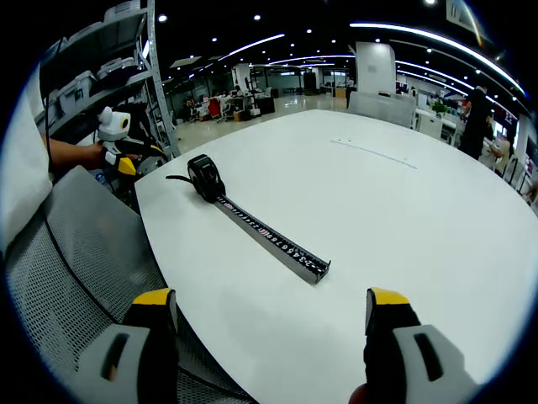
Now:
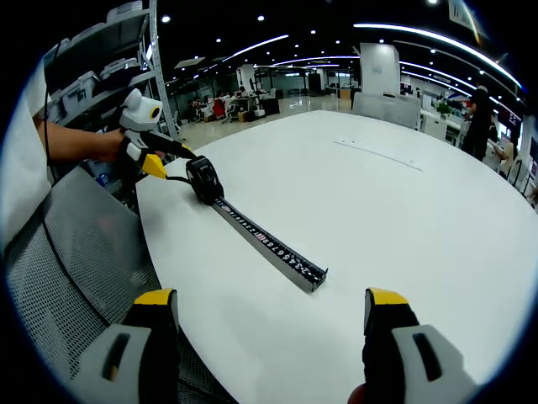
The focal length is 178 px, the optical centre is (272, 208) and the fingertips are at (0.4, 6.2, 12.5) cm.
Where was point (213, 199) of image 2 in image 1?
[216, 197]
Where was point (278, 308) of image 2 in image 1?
[279, 303]
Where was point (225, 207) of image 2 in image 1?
[228, 204]
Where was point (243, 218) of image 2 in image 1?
[246, 215]
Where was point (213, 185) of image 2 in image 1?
[215, 183]
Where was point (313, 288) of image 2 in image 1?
[317, 279]
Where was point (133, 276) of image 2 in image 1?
[135, 274]
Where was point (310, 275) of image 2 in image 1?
[314, 267]
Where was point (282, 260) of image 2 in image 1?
[286, 254]
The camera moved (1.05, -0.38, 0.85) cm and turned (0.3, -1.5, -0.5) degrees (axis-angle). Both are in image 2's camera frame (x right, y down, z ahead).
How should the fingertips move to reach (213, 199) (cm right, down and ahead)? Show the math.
Same point in image 1: (216, 197)
Lens distortion: small
With the camera's turn undone = (216, 197) rotated by (-0.3, 1.5, 0.5) degrees = (221, 198)
Shift in x = 221 - 213 = 8 px, too small to triangulate
Estimated depth ≈ 32.4 cm
Right of the camera ≈ -11.1 cm
Down from the camera ≈ -1.6 cm
Offset = (right, down, depth) - fingertips = (-11.1, -1.6, 32.4) - (0.4, 6.2, 12.5) = (-11.5, -7.8, 19.9) cm
Between the fingers? no
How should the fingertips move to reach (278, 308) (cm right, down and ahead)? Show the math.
Same point in image 1: (279, 303)
Lens distortion: too large to triangulate
Estimated depth ≈ 16.9 cm
Right of the camera ≈ 0.7 cm
Down from the camera ≈ 10.7 cm
Offset = (right, down, depth) - fingertips = (0.7, 10.7, 16.9) - (0.4, 6.2, 12.5) = (0.3, 4.5, 4.4) cm
Between the fingers? no
